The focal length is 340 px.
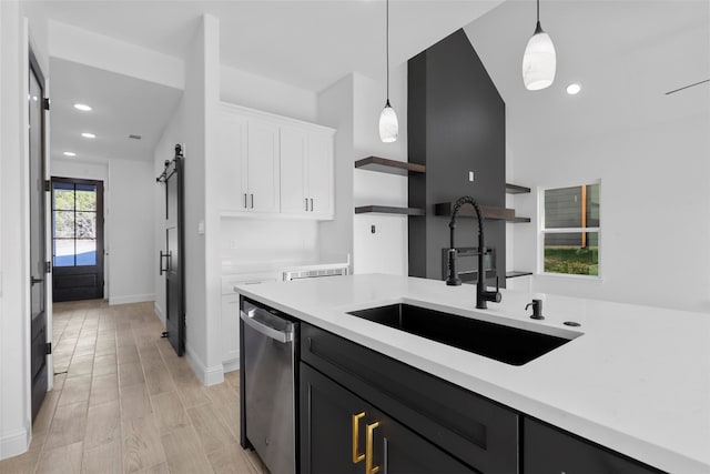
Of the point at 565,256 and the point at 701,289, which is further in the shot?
the point at 565,256

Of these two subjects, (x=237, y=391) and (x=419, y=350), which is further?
(x=237, y=391)

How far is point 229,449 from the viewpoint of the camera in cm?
196

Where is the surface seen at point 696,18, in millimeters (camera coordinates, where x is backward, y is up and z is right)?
(-3324, 2114, 3300)

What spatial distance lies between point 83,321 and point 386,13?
549 centimetres

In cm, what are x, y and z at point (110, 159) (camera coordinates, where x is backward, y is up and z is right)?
(-607, 137, -432)

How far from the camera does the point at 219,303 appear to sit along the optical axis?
291cm

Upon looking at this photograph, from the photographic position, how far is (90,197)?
6.43 m

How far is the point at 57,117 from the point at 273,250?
10.6 feet

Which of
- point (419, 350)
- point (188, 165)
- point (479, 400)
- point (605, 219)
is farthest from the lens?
point (605, 219)

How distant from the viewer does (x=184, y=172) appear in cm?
336

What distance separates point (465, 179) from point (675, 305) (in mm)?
2899

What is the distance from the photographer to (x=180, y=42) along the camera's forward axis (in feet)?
10.3

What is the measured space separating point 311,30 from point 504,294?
2.76 m

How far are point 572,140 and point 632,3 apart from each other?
1936mm

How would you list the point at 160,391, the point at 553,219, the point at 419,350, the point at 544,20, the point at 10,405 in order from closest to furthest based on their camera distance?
the point at 419,350 < the point at 10,405 < the point at 160,391 < the point at 544,20 < the point at 553,219

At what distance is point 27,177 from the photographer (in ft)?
6.51

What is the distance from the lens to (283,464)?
1487mm

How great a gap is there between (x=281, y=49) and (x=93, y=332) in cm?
408

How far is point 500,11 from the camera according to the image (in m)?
4.03

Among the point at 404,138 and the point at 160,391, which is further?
the point at 404,138

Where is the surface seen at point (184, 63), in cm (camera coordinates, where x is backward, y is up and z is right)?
(-344, 173, -170)

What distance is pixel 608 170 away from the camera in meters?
4.70
